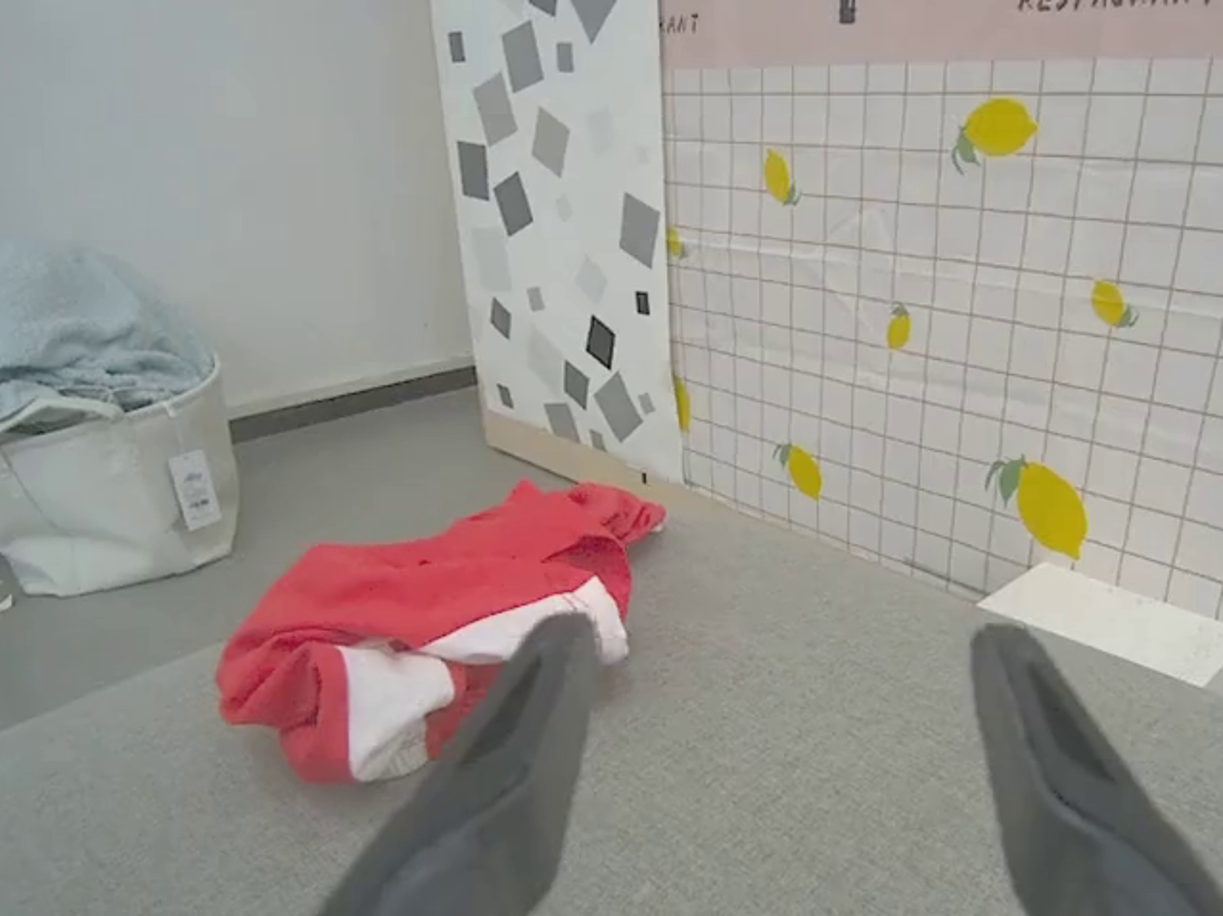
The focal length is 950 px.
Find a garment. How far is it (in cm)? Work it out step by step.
Pixel: (411, 629)
Opposite edges: (218, 705), (630, 575)
Apparent size = √((630 - 218)² + (705 - 575)²) = 432 px
Actual size ≈ 16.3 cm
Depth = focal length · actual size / apparent size = 950 · 16.3 / 432 = 35.8 cm
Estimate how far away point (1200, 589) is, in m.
0.90
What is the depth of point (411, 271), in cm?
197.7
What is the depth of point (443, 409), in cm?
206.6
